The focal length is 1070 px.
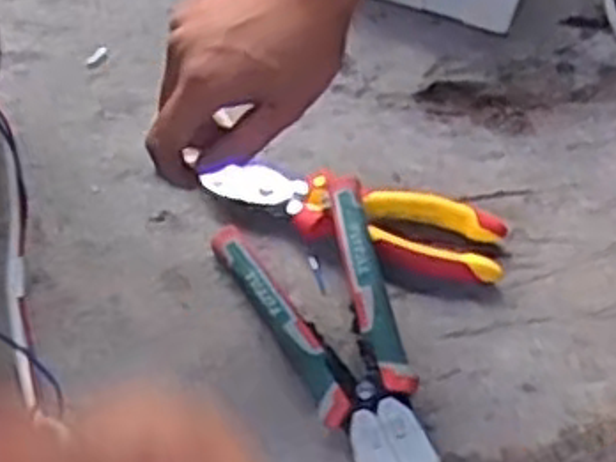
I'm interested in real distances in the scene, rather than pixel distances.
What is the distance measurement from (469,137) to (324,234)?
0.505 ft

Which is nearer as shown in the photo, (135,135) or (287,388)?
(287,388)

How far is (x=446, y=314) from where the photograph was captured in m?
0.694

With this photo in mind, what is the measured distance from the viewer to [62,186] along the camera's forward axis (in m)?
0.716

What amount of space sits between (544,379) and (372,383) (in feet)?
0.375

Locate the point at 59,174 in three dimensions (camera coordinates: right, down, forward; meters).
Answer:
(-0.170, -0.039, 0.721)

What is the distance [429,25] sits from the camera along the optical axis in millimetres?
832

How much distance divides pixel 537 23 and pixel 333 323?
32.5 centimetres

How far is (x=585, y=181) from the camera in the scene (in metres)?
0.774

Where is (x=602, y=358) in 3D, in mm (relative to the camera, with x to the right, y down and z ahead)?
(186, 80, 687)

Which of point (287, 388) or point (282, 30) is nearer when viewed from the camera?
point (282, 30)

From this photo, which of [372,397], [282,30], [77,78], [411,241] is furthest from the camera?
[77,78]

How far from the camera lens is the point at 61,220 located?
702mm

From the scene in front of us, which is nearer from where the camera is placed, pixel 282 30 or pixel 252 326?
pixel 282 30

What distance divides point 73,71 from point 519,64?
341 mm

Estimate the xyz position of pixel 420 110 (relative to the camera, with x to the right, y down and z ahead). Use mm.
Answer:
(83, -90, 798)

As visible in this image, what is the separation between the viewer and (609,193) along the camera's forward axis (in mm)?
770

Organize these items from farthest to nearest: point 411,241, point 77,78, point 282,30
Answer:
point 77,78 → point 411,241 → point 282,30

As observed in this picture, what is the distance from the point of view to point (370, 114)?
0.782 m

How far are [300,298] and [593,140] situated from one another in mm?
267

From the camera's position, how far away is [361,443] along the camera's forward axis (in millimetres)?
613

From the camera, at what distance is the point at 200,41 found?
0.560 m

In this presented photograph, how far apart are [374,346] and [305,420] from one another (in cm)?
6.1
